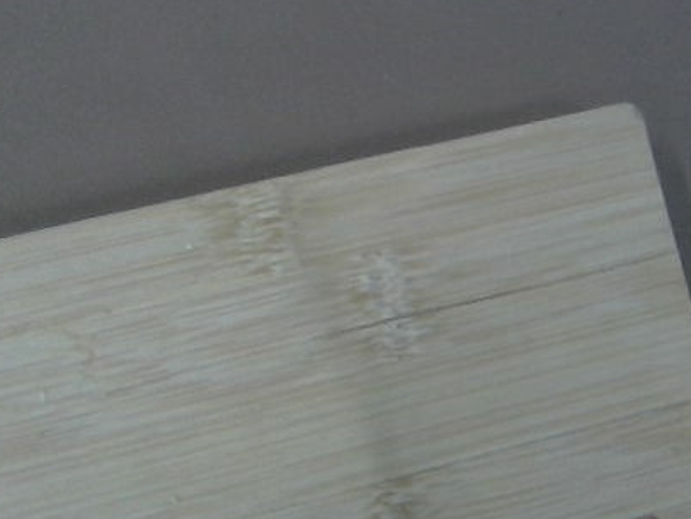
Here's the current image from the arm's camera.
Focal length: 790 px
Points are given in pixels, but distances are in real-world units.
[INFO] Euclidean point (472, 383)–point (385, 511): 3.1 centimeters
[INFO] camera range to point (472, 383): 16.3 centimeters
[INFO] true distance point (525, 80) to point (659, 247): 5.0 centimeters
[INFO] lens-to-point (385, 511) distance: 16.2 centimeters
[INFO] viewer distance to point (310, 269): 16.3 centimeters
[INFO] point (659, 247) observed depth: 16.4 centimeters
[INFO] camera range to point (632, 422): 16.3 centimeters
